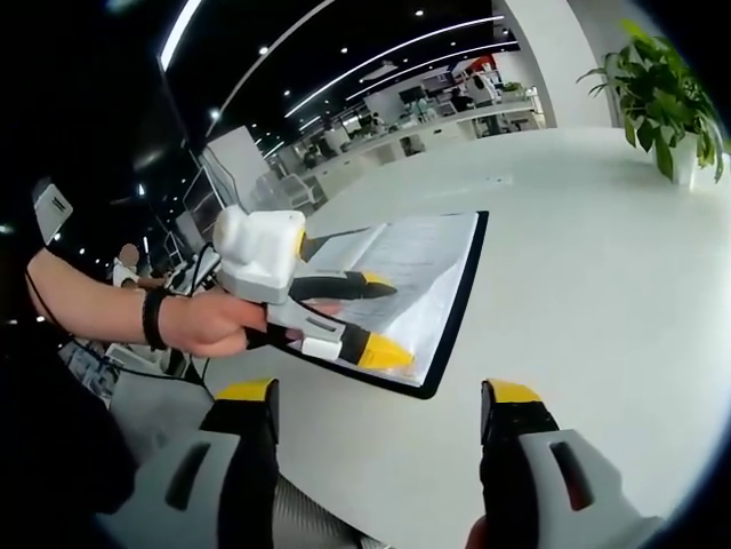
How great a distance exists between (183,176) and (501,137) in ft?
17.57

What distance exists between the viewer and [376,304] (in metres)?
0.30

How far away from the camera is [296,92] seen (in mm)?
3716

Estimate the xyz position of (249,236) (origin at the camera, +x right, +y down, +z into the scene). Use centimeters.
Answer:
(-9.2, -3.2, 15.9)

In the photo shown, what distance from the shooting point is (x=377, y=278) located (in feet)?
0.97

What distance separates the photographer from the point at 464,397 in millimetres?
170

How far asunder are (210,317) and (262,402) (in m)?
0.15

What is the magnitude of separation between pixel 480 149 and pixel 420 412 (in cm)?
84.4

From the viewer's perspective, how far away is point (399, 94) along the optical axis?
158.71 inches

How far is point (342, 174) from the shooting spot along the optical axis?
2.68 m

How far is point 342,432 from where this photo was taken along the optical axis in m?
0.19

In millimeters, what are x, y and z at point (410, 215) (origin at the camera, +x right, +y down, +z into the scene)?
(75, -133, 488)

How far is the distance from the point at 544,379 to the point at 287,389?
0.28 m

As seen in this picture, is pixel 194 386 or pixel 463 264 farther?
pixel 194 386

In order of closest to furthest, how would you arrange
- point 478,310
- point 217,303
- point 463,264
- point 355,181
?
point 217,303
point 478,310
point 463,264
point 355,181

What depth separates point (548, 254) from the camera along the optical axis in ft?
0.78

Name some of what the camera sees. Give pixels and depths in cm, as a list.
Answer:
- folder (457, 310): 24.3 cm

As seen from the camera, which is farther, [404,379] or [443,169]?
[443,169]
